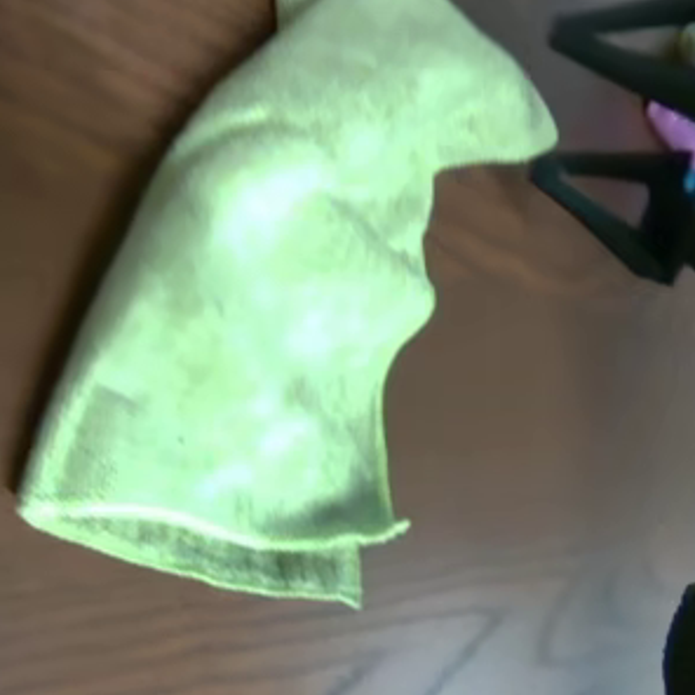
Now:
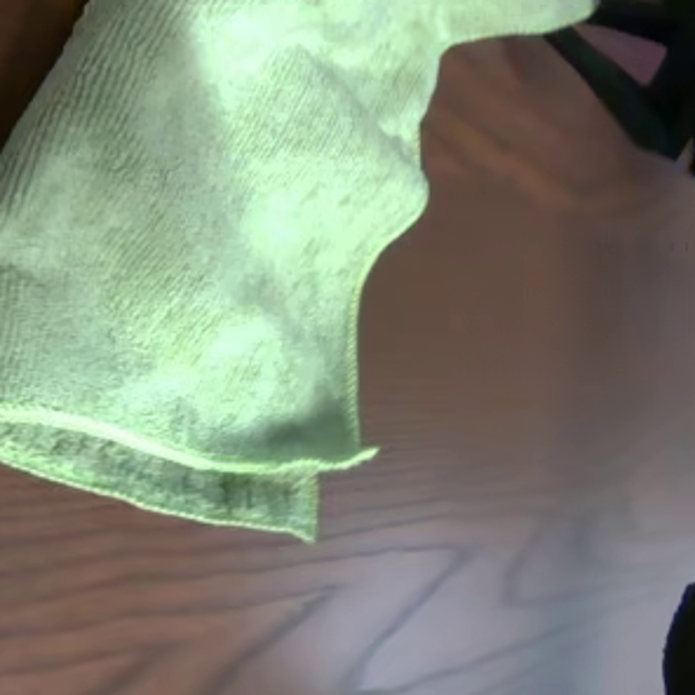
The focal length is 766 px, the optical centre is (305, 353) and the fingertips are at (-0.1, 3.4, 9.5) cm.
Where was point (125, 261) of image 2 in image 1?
[192, 378]
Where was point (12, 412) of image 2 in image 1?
[108, 508]
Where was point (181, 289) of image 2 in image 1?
[237, 398]
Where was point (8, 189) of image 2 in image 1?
[102, 328]
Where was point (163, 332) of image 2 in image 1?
[223, 434]
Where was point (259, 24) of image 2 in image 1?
[289, 179]
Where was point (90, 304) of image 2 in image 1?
[166, 415]
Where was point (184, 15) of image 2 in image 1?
[231, 180]
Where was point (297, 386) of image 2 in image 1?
[336, 472]
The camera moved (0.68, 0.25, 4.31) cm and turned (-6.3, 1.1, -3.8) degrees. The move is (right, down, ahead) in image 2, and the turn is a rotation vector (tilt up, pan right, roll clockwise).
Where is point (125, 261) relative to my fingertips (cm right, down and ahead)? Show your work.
Match in image 1: (192, 378)
Lens distortion: small
Corrected for the turn = (192, 378) rotated by (6.3, -1.1, 3.8) degrees = (178, 286)
Disparity in x = 178 - 125 = 53 px
Pixels from centre = 178 - 305 = -127 px
Depth = (focal length × move right - pixels from centre × move ahead) / disparity = (766 × 0.68 - (-127) × 4.31) / 53 = (520.88 - (-547.37)) / 53 = 1068.25 / 53 = 20.2 cm
Right of the camera = (x - centre x) × depth / focal length = (125 - 305) × 20.2 / 766 = -4.7 cm
Down from the camera = (y - centre y) × depth / focal length = (261 - 353) × 20.2 / 766 = -2.4 cm
Offset = (right, down, depth) - fingertips = (-4.7, -2.4, 20.2) - (-0.1, 3.4, 9.5) = (-4.6, -5.8, 10.7) cm
Between the fingers? no
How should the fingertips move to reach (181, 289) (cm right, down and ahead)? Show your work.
Match in image 1: (237, 398)
Lens distortion: small
Corrected for the turn = (237, 398) rotated by (6.3, -1.1, 3.8) degrees = (222, 309)
Disparity in x = 222 - 181 = 41 px
Pixels from centre = 222 - 305 = -83 px
Depth = (focal length × move right - pixels from centre × move ahead) / disparity = (766 × 0.68 - (-83) × 4.31) / 41 = (520.88 - (-357.73)) / 41 = 878.61 / 41 = 21.4 cm
Right of the camera = (x - centre x) × depth / focal length = (181 - 305) × 21.4 / 766 = -3.5 cm
Down from the camera = (y - centre y) × depth / focal length = (289 - 353) × 21.4 / 766 = -1.8 cm
Offset = (right, down, depth) - fingertips = (-3.5, -1.8, 21.4) - (-0.1, 3.4, 9.5) = (-3.4, -5.2, 11.9) cm
Between the fingers? no
